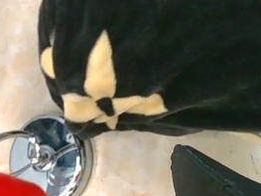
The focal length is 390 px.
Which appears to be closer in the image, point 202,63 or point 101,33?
point 202,63

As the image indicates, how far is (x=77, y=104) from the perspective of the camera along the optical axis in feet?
1.539

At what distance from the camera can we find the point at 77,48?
0.422 meters

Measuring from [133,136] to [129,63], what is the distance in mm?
177

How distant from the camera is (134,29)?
384 mm

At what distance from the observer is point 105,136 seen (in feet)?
1.875

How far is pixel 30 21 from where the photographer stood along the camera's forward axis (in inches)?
26.54

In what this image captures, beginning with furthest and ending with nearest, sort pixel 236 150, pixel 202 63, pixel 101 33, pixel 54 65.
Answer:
pixel 236 150 → pixel 54 65 → pixel 101 33 → pixel 202 63

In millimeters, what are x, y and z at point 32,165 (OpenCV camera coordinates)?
(-151, 104, 585)

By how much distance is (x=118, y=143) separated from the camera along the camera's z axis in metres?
0.560

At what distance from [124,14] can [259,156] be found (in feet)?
0.784

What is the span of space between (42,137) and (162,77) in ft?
0.904

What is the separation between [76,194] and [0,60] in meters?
0.290

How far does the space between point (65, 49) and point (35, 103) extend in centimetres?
22.9

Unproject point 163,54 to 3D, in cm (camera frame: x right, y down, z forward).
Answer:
(3.0, -4.1, 37.8)

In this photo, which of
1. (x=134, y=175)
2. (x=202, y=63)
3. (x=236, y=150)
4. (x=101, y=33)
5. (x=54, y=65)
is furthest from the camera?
(x=134, y=175)

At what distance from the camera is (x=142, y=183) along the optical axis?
53.5 cm

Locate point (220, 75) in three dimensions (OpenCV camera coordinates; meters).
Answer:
(0.078, -0.020, 0.356)

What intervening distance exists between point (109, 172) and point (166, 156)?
0.283 ft

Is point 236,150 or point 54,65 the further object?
point 236,150

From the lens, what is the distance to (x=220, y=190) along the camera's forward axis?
0.109 m

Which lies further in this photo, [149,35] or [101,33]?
[101,33]

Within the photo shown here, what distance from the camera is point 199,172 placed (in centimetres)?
12.5
